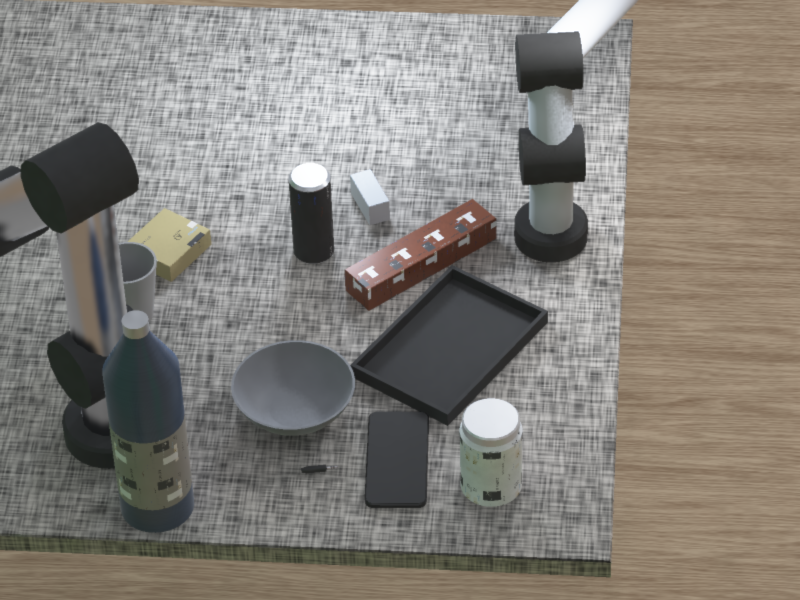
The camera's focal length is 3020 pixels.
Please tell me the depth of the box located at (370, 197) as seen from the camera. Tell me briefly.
Maybe 13 feet.
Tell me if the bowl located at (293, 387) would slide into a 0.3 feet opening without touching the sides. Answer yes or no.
No
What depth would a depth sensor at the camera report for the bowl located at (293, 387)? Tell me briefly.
The depth is 12 feet.
